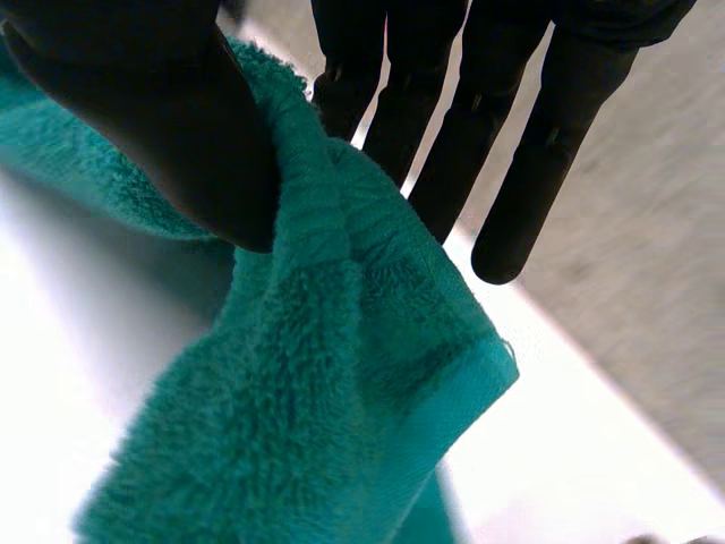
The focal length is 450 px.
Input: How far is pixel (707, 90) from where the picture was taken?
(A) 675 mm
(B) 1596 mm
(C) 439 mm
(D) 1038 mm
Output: C
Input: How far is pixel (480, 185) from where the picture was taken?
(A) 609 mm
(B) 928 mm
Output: A
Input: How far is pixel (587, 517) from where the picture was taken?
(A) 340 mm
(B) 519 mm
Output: A
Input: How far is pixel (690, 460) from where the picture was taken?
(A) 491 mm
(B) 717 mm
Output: A
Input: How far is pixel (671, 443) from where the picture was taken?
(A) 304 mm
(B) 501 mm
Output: B
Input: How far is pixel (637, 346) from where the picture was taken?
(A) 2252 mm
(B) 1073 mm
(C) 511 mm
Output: C
